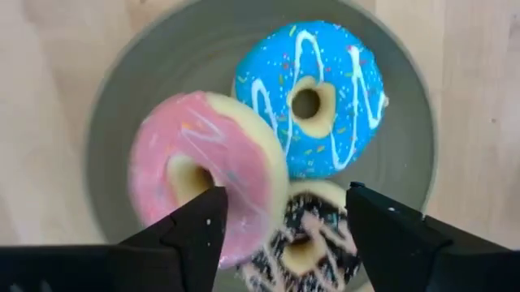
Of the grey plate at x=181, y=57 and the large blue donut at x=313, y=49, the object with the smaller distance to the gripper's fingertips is the large blue donut.
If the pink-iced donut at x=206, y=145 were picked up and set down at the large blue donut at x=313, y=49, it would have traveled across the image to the right.
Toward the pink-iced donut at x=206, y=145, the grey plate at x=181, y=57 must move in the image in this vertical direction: down.
